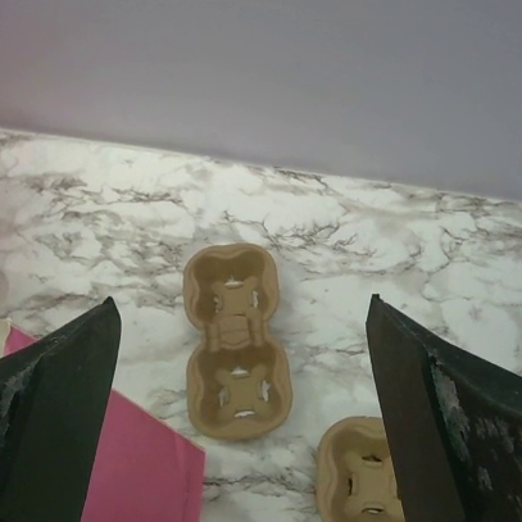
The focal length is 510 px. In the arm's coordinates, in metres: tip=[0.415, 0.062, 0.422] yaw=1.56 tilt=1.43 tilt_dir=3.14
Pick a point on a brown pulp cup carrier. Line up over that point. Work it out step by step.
Brown pulp cup carrier: pixel (240, 394)
Where the gripper would land: (290, 486)
Gap right in the image ≈ -0.050 m
Gap up in the image ≈ 0.092 m
Image right, in the arm's axes = (cos(yaw), sin(yaw)) = (cos(1.56), sin(1.56)) = (0.011, 1.000)
Image up, in the arm's axes = (-sin(yaw), cos(yaw)) = (-1.000, 0.011)
Move = gap right × image right + gap up × image up = -0.050 × (0.011, 1.000) + 0.092 × (-1.000, 0.011) = (-0.093, -0.049) m
Target = tip + move = (0.415, 0.062) + (-0.093, -0.049) = (0.322, 0.013) m
Distance to move = √((-0.093)² + (-0.049)²) = 0.105 m
Lined up to begin with (within 0.02 m)? 0.105 ≥ 0.02, so no
